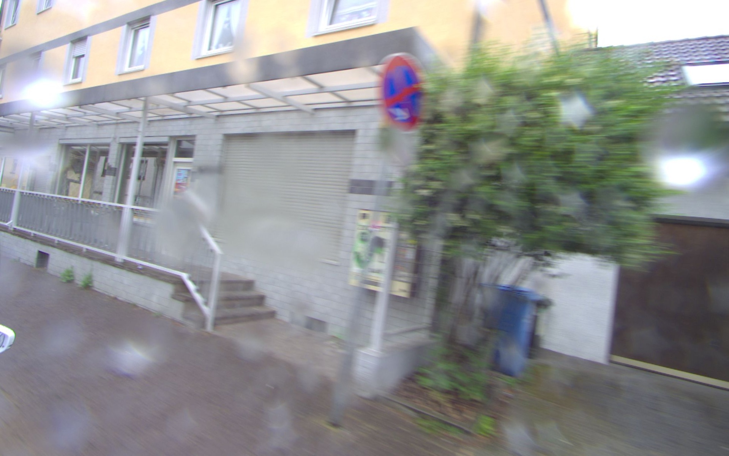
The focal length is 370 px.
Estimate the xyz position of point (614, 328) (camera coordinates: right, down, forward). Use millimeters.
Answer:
(3987, 1393, 6003)

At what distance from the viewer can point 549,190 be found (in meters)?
2.70

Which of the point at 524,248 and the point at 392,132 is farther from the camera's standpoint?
the point at 392,132

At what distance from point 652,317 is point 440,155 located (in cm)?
509

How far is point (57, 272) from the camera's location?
708 cm

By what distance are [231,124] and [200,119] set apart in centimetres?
102

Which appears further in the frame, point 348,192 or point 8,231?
point 8,231

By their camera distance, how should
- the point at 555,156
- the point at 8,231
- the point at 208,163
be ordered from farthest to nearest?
the point at 8,231 > the point at 208,163 > the point at 555,156

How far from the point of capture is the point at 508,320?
184 inches

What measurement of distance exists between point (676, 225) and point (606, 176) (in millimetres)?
4371

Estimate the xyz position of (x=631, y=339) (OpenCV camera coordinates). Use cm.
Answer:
(418, 154, 590)

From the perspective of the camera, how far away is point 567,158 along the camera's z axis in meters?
2.66

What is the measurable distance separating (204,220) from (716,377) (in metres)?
8.71

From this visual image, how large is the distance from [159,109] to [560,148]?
7.25 metres

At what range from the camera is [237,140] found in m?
7.18

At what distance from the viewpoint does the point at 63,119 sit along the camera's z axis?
925 centimetres

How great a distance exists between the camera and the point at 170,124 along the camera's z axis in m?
8.20

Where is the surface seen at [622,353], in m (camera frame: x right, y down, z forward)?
(4.06, 1.75, 5.92)

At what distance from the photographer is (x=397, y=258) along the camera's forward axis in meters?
3.75

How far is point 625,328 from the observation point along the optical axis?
5.98 metres

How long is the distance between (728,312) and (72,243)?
36.0 feet

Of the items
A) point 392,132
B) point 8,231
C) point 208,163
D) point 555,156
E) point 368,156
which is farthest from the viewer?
point 8,231

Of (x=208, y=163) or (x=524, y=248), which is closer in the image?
(x=524, y=248)
